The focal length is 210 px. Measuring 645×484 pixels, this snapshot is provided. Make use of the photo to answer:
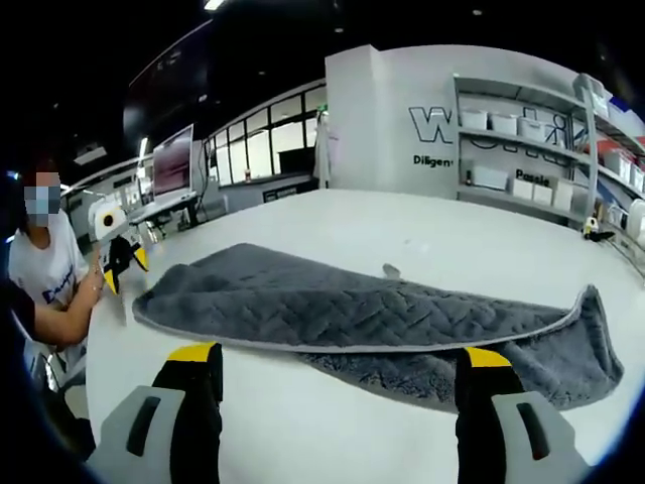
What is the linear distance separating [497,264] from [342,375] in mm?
341

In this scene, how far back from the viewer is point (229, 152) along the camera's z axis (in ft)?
16.096

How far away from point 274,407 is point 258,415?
1.6 centimetres

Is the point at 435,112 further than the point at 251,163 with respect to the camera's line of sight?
No

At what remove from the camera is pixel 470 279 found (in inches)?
11.03

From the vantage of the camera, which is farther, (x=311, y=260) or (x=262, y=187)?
(x=262, y=187)

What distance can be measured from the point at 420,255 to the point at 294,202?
680mm

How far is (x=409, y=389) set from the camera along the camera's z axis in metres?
0.141

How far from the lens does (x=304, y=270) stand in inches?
12.92

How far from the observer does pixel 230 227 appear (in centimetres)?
62.5

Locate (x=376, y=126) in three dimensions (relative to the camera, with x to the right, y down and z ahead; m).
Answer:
(0.515, -1.534, 2.252)

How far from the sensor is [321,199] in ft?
3.075

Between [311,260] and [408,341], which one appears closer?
[408,341]

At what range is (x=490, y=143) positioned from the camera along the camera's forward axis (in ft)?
5.491

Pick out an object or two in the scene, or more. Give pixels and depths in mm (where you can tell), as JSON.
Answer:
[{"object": "white table", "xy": [302, 424], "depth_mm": 122}, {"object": "shelving", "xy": [534, 151]}]

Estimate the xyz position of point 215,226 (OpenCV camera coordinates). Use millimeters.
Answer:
(-415, -89, 658)

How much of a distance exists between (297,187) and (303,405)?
2.665 m

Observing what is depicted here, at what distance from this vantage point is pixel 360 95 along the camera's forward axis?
213.8 cm
